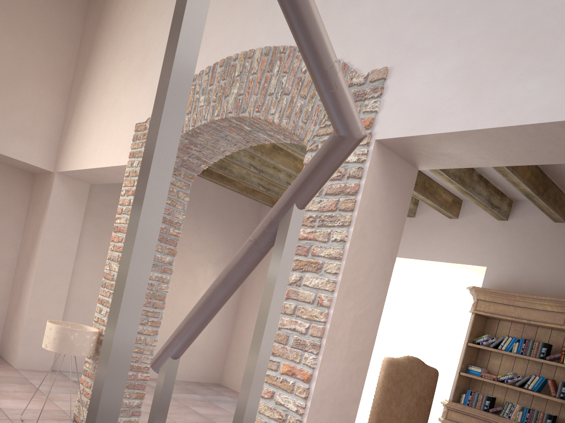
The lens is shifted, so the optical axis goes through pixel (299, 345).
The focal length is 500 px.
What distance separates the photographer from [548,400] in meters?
4.36

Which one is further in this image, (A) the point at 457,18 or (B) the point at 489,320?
(B) the point at 489,320

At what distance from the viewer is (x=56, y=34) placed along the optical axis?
208 inches

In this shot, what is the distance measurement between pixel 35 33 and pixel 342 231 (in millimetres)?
4841

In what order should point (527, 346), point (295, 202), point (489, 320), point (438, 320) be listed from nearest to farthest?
1. point (295, 202)
2. point (527, 346)
3. point (489, 320)
4. point (438, 320)

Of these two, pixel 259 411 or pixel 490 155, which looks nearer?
pixel 490 155

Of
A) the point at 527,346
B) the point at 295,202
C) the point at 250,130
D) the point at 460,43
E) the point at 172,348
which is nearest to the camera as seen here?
the point at 295,202

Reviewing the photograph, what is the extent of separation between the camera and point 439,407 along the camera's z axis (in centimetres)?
831

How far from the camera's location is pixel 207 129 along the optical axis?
11.4ft

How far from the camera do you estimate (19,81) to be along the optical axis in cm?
515

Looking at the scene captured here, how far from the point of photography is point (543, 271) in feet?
15.0

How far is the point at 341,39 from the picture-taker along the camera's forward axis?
2.59m

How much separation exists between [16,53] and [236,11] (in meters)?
3.13

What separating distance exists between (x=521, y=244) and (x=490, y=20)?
3064mm

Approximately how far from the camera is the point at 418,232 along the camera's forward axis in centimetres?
555

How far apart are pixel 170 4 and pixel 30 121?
2252mm

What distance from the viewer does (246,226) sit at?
7460 millimetres

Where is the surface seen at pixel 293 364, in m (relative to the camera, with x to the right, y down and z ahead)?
(-0.03, 0.10, 2.53)

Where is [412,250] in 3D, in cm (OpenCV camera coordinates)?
(127, -106, 557)

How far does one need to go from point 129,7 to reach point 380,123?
364 cm

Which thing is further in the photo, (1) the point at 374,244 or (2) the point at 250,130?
(2) the point at 250,130

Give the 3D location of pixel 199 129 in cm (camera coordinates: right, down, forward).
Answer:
(-70, -151, 350)

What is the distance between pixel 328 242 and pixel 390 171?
465 mm
